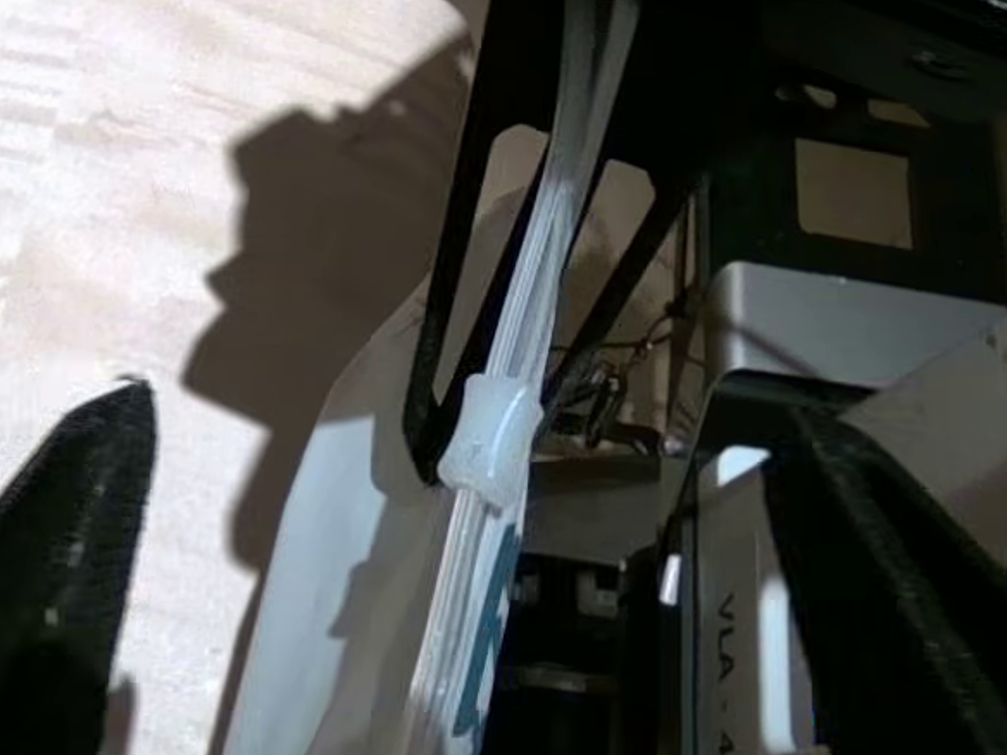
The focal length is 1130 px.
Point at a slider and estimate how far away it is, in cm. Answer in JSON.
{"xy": [487, 431], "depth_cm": 11.1}
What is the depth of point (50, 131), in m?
0.325
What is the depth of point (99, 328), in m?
0.309
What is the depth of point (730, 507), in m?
0.432
